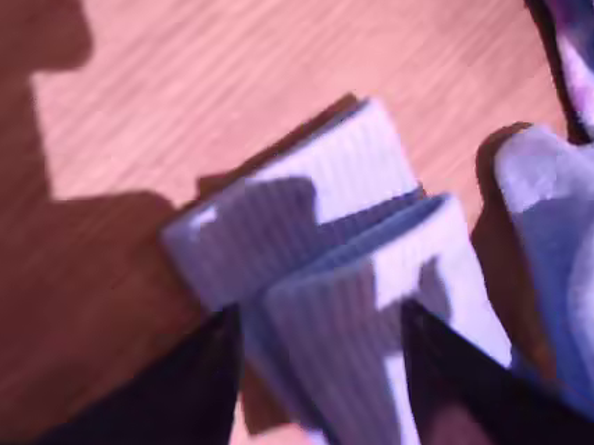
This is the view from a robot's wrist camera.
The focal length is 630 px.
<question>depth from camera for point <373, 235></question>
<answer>Close to 0.163 meters.</answer>
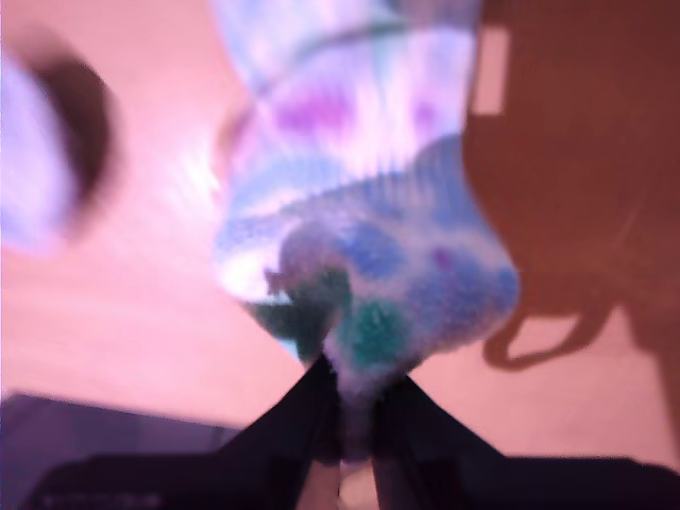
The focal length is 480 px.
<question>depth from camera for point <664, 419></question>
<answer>Close to 0.201 meters.</answer>
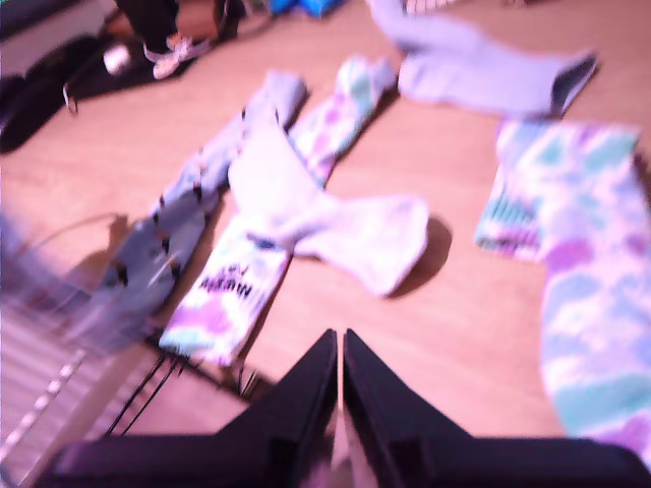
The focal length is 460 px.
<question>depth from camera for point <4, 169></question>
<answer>Close to 0.735 meters.</answer>
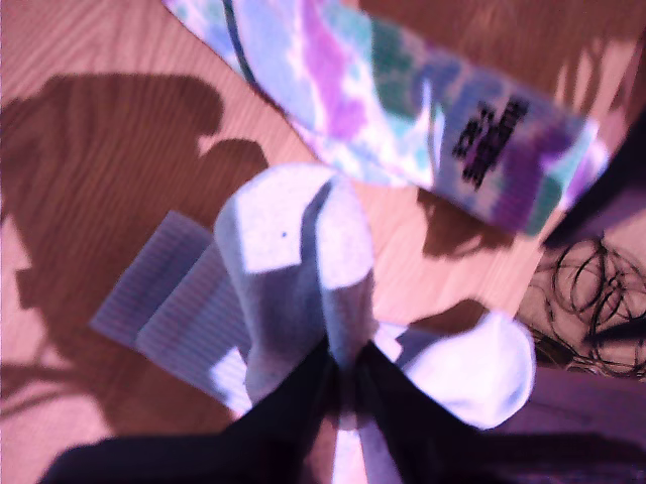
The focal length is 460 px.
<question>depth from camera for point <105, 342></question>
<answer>Close to 0.236 meters.</answer>
